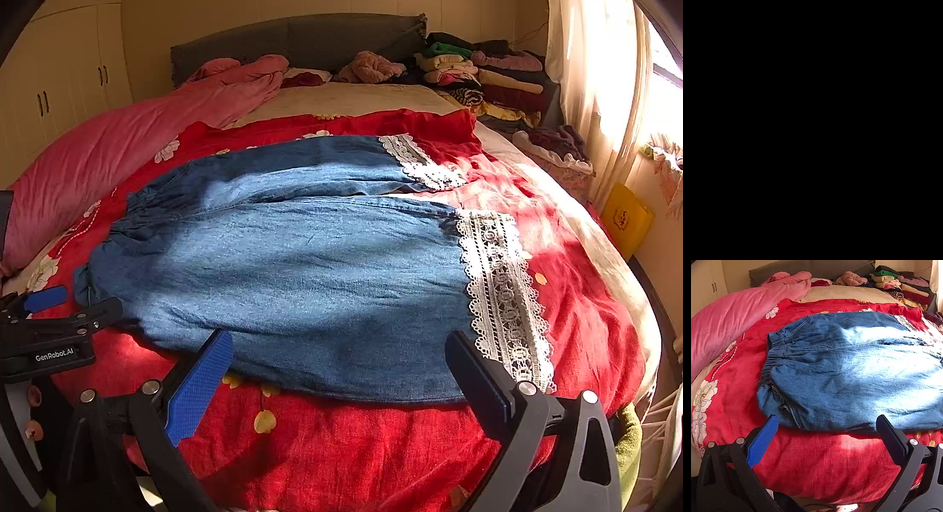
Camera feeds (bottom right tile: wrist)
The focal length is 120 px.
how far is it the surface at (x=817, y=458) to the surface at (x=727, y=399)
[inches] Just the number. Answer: 8.2
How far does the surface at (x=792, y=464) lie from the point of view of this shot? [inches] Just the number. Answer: 5.2
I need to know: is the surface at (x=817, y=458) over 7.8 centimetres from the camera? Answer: Yes.
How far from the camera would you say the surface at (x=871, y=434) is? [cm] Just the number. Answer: 14.0
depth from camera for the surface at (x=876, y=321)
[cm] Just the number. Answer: 31.3
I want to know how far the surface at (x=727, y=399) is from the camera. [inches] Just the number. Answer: 7.8
